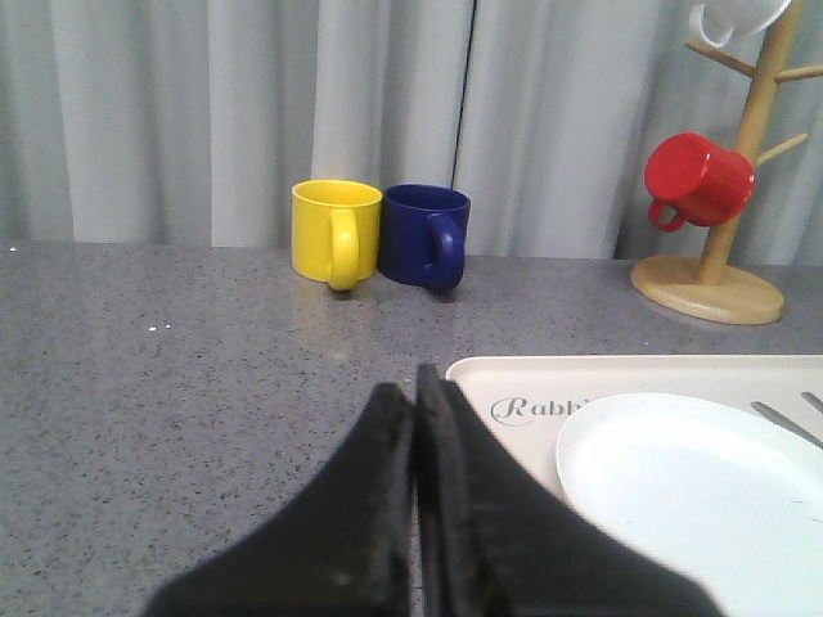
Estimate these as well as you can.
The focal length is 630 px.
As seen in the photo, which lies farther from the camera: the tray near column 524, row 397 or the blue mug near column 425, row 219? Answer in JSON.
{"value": "blue mug"}
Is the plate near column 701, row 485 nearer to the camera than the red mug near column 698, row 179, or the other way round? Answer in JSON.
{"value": "plate"}
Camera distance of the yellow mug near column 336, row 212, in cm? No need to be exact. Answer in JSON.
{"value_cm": 58}
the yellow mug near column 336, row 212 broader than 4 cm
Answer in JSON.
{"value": true}
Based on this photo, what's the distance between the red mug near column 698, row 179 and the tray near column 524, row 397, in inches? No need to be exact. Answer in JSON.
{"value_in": 10}
